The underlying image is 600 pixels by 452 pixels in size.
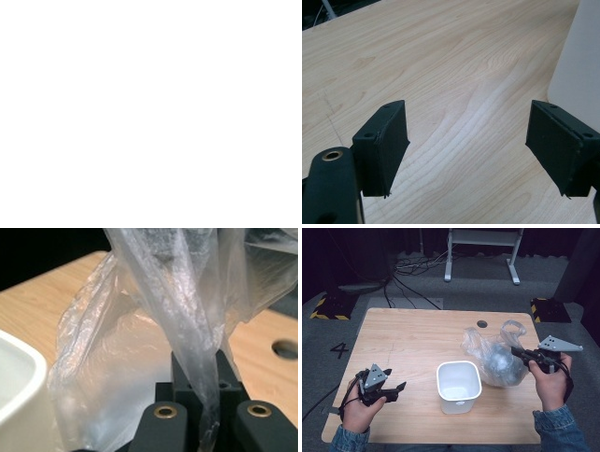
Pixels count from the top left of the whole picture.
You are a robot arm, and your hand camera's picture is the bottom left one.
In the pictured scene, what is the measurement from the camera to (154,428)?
0.209 feet

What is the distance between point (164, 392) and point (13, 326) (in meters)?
0.491

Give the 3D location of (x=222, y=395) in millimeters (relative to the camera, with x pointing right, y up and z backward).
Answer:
(22, -17, -80)

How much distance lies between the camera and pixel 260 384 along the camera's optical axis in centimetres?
36.6

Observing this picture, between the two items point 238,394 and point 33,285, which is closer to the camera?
point 238,394

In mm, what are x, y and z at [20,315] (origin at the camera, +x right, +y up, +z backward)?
(-238, 44, -536)

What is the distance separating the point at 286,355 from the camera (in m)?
0.405

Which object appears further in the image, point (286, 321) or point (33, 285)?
point (33, 285)

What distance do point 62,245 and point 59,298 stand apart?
0.909 m

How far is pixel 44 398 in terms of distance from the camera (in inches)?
7.57

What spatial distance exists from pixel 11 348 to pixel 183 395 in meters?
0.180

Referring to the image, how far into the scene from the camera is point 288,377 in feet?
1.218

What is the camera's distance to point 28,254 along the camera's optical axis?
1260 millimetres

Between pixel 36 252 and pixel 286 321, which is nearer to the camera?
pixel 286 321

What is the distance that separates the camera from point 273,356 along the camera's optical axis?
0.405 metres

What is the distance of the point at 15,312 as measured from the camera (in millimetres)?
547

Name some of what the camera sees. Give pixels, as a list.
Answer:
- bag (183,305)

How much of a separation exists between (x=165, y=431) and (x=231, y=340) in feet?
1.318
